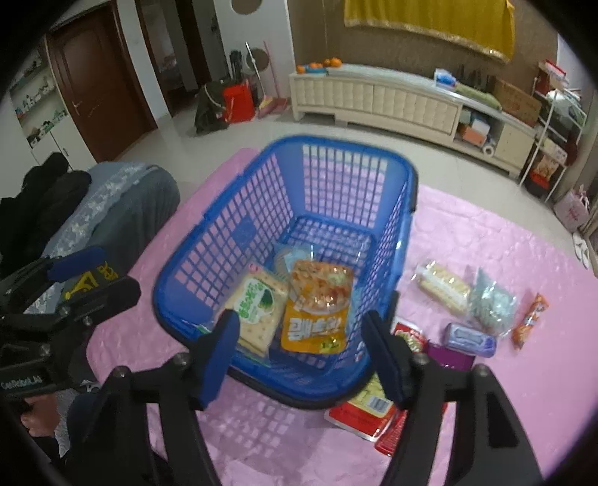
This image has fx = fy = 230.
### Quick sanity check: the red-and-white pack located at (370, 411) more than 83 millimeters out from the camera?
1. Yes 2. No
1. Yes

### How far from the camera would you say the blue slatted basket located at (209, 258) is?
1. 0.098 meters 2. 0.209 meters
2. 0.209 meters

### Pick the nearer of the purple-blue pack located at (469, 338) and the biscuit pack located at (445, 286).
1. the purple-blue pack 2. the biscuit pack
1. the purple-blue pack

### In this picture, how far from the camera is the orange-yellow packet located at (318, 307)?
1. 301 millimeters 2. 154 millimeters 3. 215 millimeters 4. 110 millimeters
3. 215 millimeters

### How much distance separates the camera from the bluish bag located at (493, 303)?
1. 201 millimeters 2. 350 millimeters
1. 201 millimeters

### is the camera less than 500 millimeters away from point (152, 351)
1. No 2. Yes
2. Yes

